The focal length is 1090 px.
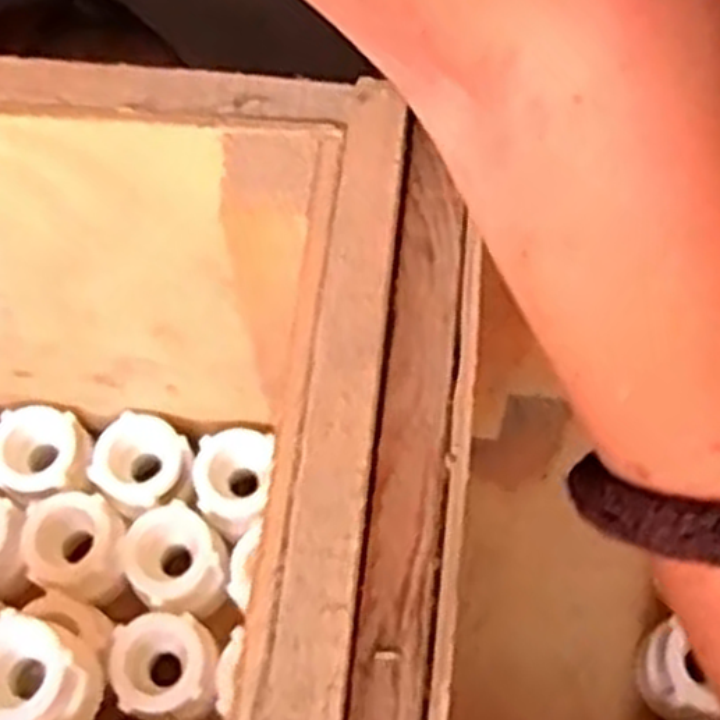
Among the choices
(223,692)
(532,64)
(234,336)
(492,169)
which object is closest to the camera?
(532,64)

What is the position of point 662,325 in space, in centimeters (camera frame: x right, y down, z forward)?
(6.1, -0.7, 22.0)

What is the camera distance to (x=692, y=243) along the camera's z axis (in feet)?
0.683

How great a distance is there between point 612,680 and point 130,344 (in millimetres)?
238

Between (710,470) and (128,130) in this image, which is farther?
(128,130)

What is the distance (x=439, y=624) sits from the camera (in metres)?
0.225

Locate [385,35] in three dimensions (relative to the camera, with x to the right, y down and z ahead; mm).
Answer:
(5, -66, 218)

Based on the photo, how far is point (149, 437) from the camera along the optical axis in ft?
1.502

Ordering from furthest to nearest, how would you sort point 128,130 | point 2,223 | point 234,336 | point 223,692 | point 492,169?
1. point 223,692
2. point 234,336
3. point 2,223
4. point 128,130
5. point 492,169

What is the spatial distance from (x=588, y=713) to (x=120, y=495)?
0.209m

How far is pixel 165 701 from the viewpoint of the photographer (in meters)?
0.416

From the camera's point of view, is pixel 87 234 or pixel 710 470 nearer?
pixel 710 470

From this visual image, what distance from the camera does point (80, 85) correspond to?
0.881ft

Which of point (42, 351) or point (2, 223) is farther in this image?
point (42, 351)

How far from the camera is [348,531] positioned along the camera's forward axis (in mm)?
221

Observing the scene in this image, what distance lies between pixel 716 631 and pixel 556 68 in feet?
0.471

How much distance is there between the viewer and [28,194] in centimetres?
29.8

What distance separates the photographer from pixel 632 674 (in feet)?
1.489

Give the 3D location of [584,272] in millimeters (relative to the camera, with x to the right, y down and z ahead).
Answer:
(46, -18, 225)

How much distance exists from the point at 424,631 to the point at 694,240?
9.4 centimetres

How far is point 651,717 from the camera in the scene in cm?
44.9

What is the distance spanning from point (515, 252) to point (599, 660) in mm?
273

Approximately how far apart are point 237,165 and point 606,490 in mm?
116
